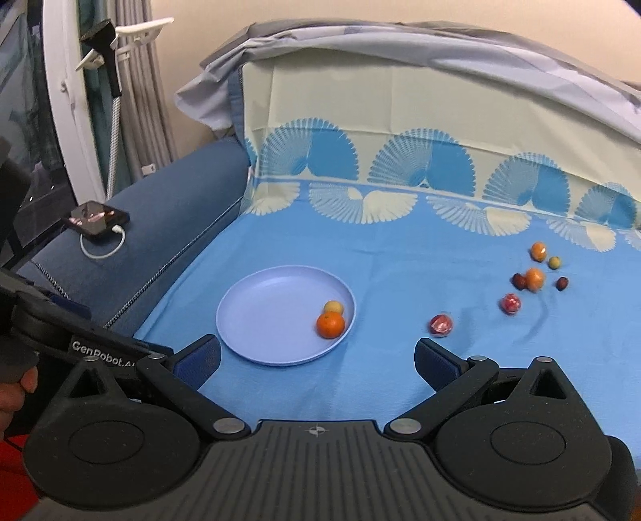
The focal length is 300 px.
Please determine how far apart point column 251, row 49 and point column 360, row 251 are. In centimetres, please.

Approx. 62 cm.

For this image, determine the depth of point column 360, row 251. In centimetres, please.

Approx. 57 cm.

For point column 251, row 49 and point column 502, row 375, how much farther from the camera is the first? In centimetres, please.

Approx. 55 cm.

